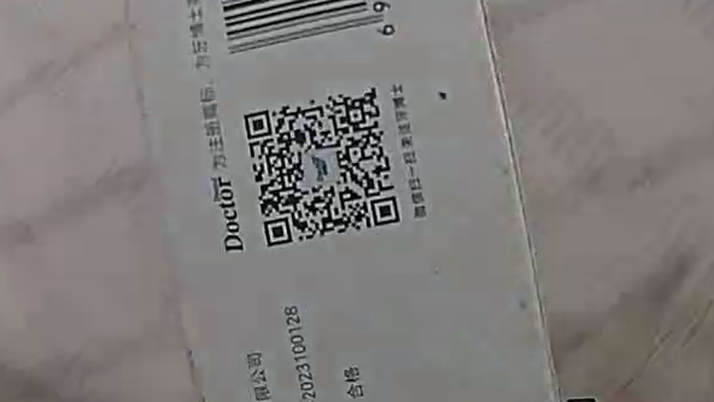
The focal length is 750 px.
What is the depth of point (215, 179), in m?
0.098
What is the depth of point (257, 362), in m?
0.098
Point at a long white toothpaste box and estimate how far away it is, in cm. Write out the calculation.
Position in the image: (352, 274)
Endpoints: (201, 401), (548, 336)
Apparent size = sqrt((548 - 201)^2 + (401 - 336)^2) = 353 px
Real size: about 4.8 cm
Distance from the camera = focal length * real size / apparent size = 750 * 4.8 / 353 = 10.2 cm
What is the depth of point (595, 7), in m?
0.226
